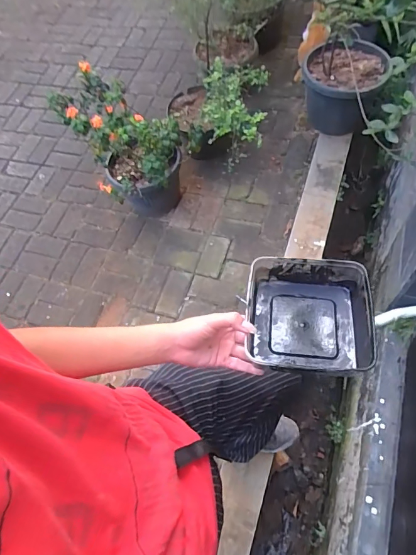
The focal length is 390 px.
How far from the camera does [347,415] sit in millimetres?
1523

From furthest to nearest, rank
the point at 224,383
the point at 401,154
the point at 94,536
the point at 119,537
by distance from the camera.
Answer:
the point at 401,154, the point at 224,383, the point at 119,537, the point at 94,536

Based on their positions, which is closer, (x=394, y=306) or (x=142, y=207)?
(x=394, y=306)

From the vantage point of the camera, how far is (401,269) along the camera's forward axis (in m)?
1.259

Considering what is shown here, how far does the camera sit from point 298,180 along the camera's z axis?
5.948ft

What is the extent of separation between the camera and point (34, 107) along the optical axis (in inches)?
90.17

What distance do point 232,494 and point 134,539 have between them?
31.58 inches

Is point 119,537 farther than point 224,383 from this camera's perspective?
No

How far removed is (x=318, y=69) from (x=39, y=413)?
1727 millimetres

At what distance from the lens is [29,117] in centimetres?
228.3

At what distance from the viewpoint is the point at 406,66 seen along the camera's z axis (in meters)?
1.054

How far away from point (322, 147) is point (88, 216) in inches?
44.20

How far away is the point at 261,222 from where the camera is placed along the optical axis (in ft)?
5.749

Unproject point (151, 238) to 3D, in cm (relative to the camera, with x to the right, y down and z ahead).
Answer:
(-25.9, -18.1, 177.3)

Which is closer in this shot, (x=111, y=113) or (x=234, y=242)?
(x=111, y=113)

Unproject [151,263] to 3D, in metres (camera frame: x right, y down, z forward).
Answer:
(-0.251, -0.060, 1.703)

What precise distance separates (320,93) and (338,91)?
93 mm

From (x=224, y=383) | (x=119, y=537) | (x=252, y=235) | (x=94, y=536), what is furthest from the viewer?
(x=252, y=235)

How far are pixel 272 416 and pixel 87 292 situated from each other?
1.081m

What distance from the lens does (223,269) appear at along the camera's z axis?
1610 mm

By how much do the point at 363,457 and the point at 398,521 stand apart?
0.603 ft

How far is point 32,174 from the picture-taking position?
2050 mm

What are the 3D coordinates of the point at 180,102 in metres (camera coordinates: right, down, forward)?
(-0.137, -0.854, 1.886)
